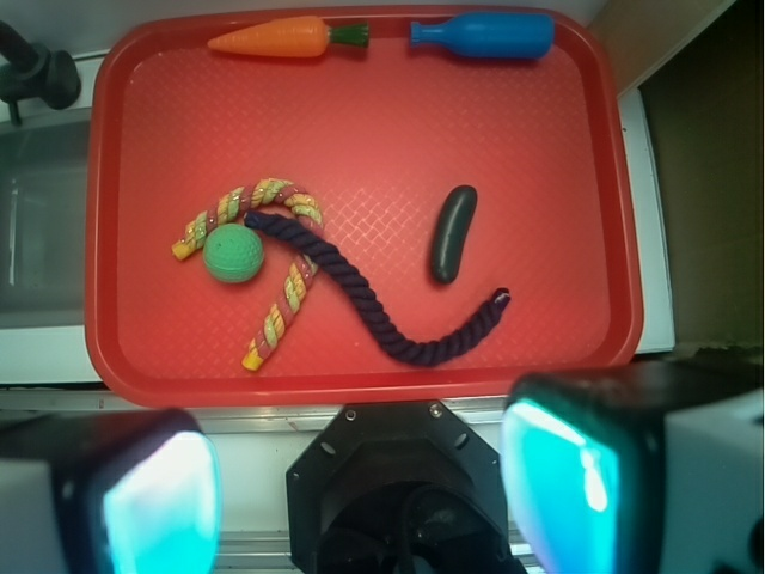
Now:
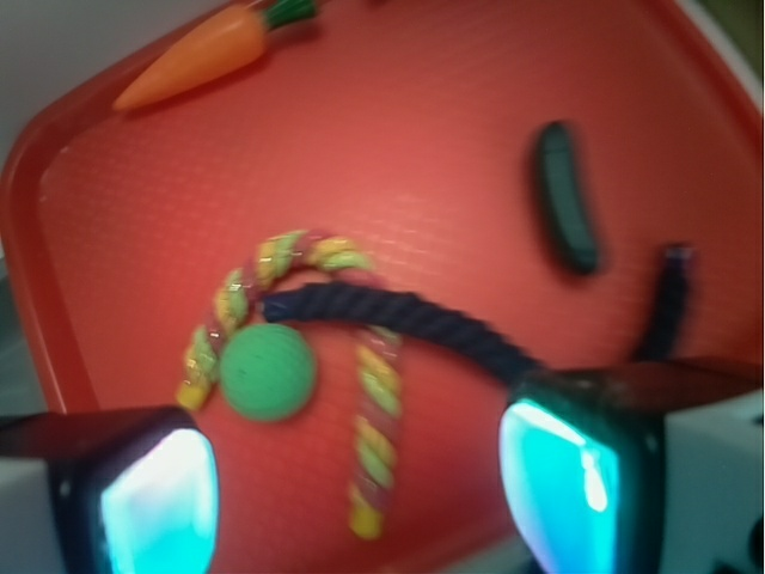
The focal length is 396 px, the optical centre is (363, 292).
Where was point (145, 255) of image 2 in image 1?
[187, 151]
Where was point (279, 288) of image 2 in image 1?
[260, 210]
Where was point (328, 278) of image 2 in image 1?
[291, 216]
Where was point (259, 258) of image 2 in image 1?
[257, 187]
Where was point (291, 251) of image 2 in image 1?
[277, 191]
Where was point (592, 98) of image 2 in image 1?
[505, 182]
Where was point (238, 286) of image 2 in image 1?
[236, 197]
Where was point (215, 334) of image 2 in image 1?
[211, 219]
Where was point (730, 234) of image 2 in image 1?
[546, 303]
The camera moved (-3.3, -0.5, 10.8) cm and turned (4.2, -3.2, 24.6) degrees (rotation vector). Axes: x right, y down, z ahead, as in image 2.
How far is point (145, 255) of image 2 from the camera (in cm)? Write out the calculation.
Same point in image 1: (187, 151)
Lens distortion: small
With the camera's turn undone = (187, 151) rotated by (-4.2, 3.2, -24.6) degrees = (180, 262)
Shift in x = 180 − 145 = 35 px
Pixels from centre = 180 − 363 = -183 px
Depth = (focal length × move right − pixels from centre × move ahead) / shift = (396 × (-3.3) − (-183) × 10.8) / 35 = (-1306.8 − (-1976.4)) / 35 = 669.6 / 35 = 19.1 cm
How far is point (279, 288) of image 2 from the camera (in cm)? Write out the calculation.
Same point in image 1: (260, 210)
Lens distortion: small
With the camera's turn undone = (260, 210) rotated by (-4.2, 3.2, -24.6) degrees = (265, 284)
Shift in x = 265 − 279 = -14 px
Pixels from centre = 265 − 363 = -98 px
Depth = (focal length × move right − pixels from centre × move ahead) / shift = (396 × (-3.3) − (-98) × 10.8) / (-14) = (-1306.8 − (-1058.4)) / (-14) = -248.4 / (-14) = 17.7 cm
